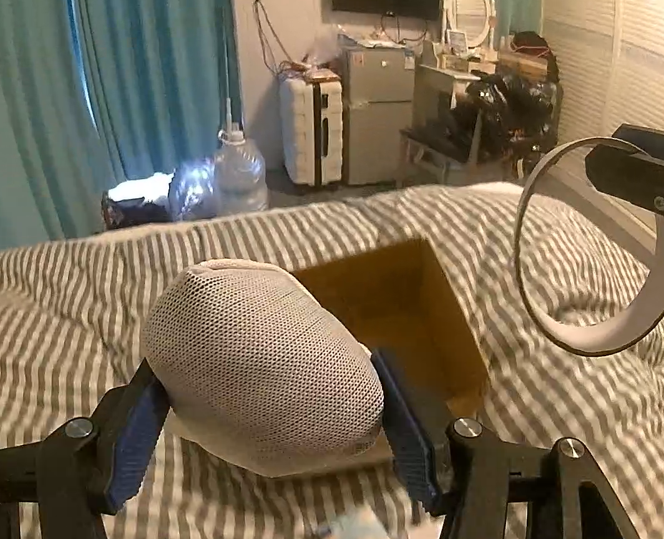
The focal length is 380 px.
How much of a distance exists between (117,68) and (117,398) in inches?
89.64

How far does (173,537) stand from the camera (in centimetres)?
24.3

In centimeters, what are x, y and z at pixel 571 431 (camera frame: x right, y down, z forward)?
(22.6, 14.8, 28.1)

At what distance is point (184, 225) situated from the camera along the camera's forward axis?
26.08 inches

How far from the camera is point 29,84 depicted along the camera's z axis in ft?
3.17

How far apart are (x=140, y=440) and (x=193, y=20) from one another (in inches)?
89.18

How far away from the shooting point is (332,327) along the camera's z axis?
105 millimetres

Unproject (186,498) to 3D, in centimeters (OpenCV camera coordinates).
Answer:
(-12.2, 20.8, 28.2)

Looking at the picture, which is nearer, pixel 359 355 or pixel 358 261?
pixel 359 355

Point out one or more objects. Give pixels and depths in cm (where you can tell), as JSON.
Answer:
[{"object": "mesh pouch", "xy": [261, 364]}, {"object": "bed", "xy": [37, 327], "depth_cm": 38.5}, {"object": "box", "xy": [411, 314], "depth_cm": 45.1}]

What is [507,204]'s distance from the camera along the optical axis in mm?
588

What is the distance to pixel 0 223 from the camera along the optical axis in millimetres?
870

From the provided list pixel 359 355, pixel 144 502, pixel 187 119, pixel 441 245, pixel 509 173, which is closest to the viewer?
pixel 359 355

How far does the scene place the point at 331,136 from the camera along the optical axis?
1971mm

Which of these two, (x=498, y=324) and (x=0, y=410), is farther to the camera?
(x=498, y=324)

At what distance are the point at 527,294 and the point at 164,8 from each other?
2186 millimetres

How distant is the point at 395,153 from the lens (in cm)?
216.1

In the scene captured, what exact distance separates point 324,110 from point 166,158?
3.378 feet
